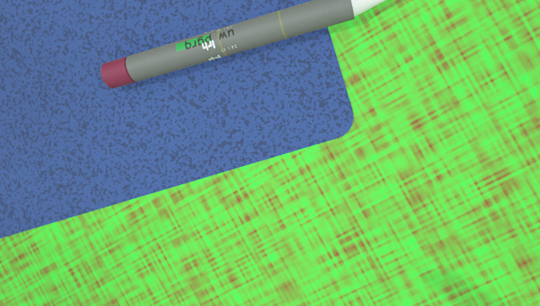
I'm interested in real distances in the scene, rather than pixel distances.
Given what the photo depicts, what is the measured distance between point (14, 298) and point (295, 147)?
180mm

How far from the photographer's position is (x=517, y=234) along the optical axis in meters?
0.188

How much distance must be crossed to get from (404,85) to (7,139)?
20.7cm

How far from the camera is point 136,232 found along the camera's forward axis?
22.3 cm

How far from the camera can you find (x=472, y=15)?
185 mm

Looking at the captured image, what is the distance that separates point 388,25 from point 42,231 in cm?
20.7

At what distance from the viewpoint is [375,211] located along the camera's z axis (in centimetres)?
19.9

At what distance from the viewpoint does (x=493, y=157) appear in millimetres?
188

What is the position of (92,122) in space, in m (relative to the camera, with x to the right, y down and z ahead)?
(-0.092, -0.016, 0.222)

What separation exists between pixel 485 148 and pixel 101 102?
0.607 ft

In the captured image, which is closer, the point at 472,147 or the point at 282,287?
the point at 472,147

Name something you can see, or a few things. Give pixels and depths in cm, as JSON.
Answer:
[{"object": "marker", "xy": [232, 39], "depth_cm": 19.2}]

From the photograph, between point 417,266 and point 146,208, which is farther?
point 146,208

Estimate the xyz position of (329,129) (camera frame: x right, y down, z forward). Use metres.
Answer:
(0.028, -0.011, 0.199)

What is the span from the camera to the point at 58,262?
233 millimetres

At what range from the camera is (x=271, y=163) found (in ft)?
0.678

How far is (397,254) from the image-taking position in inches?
7.82

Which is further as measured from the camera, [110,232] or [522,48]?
[110,232]
